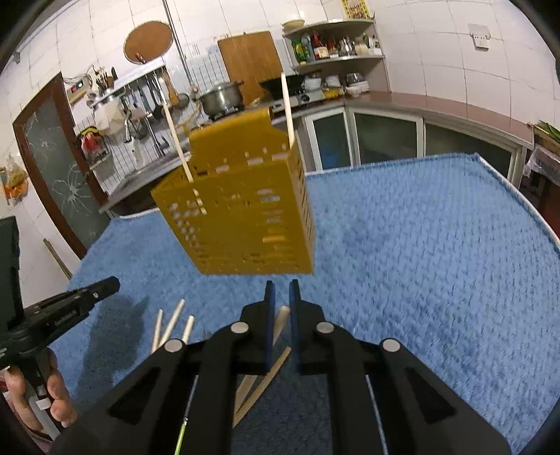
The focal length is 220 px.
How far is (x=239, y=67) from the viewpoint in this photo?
1.222m

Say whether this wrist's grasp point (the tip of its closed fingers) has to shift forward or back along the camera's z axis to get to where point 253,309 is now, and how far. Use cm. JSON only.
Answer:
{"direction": "back", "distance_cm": 4.1}

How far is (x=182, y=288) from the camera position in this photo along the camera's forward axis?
0.259m

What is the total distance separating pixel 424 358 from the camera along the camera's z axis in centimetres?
12.5

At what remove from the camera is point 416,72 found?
967 millimetres

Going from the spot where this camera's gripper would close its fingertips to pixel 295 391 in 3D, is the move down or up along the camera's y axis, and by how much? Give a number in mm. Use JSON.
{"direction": "down", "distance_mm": 93}

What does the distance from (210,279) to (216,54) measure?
5.299 feet

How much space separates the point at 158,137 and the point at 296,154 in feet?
4.690

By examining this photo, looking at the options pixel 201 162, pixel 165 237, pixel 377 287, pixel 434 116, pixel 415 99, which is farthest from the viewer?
pixel 415 99

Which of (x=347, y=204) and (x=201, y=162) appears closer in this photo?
(x=201, y=162)

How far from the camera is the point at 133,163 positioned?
1238 mm

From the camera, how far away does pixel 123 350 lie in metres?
0.192

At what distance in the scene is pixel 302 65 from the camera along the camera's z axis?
4.362 feet

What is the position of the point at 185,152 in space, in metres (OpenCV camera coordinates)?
(-0.522, -0.428, 1.047)

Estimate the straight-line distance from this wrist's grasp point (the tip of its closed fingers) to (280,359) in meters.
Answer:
0.082

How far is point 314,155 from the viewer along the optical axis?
1.227 m

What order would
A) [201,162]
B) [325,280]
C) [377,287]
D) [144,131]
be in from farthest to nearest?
[144,131], [201,162], [325,280], [377,287]

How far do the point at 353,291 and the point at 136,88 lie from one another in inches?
63.89

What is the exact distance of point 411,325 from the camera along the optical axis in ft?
0.499

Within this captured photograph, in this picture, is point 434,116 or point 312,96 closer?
point 434,116

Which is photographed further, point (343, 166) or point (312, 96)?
point (343, 166)

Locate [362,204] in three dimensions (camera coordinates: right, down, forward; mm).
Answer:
(121, -37, 301)

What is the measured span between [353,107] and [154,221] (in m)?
1.200

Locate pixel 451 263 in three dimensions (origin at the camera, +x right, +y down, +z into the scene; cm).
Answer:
(18.9, 3.6, 18.2)

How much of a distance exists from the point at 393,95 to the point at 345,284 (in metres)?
1.499

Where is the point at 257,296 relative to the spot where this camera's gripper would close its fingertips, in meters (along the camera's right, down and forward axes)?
(-0.027, 0.035, 0.097)

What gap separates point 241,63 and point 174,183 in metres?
1.526
